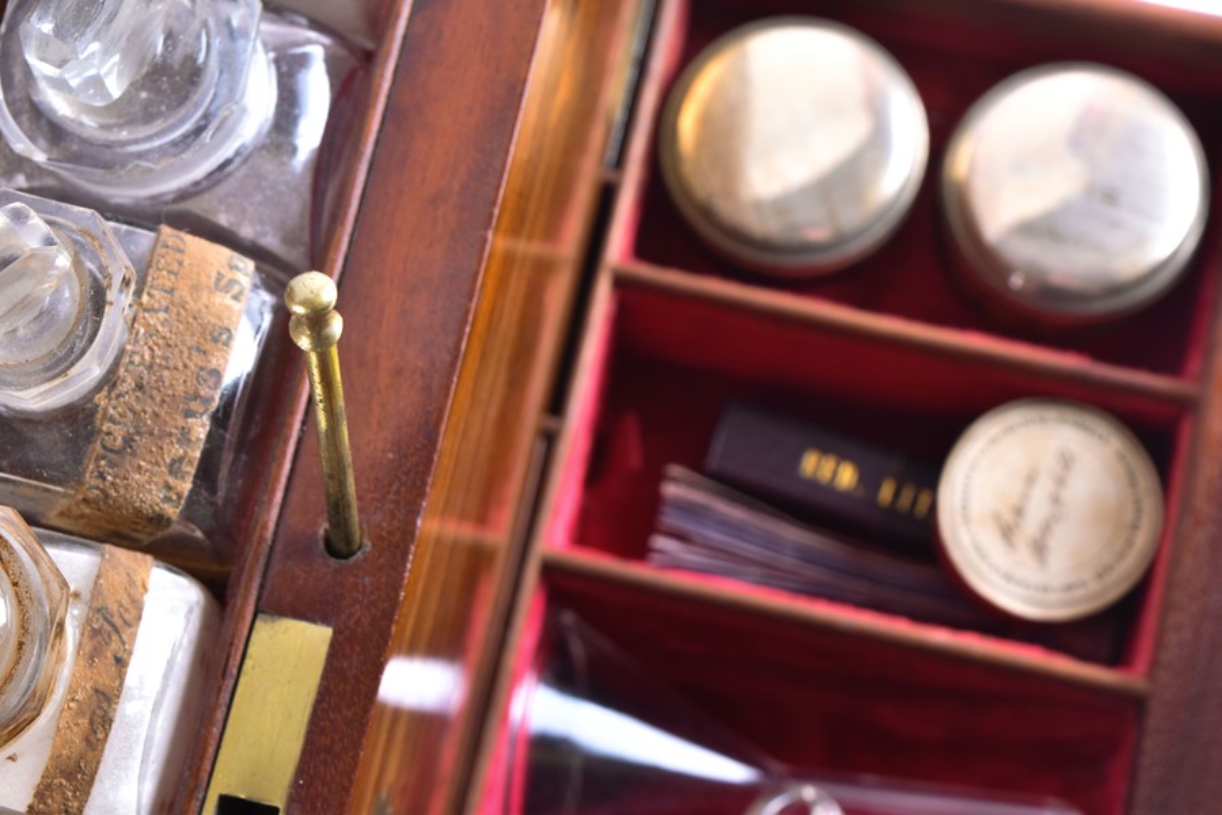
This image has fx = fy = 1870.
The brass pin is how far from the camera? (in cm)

Looking through the camera, the brass pin is about 25.1 cm away.

